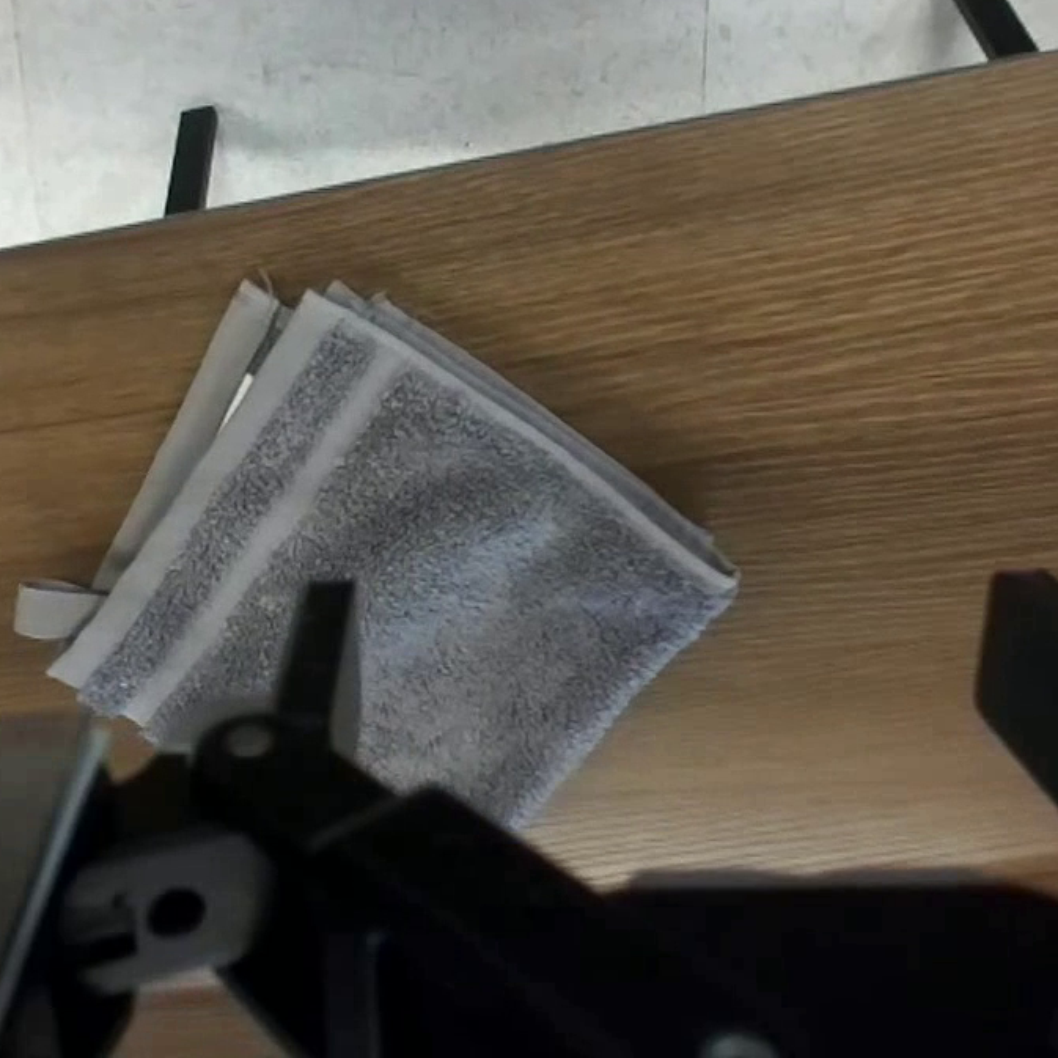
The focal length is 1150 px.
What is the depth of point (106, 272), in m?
0.375
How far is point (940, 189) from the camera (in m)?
0.346
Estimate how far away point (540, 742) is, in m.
0.384
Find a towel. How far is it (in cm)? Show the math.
Pixel: (363, 466)
Opposite edges: (163, 446), (587, 753)
Size in the image = √((587 - 163)² + (753 - 446)²) = 523 px
Physical size ≈ 17.6 cm
Distance from the camera = focal length × physical size / size in the image = 1150 × 17.6 / 523 = 38.7 cm
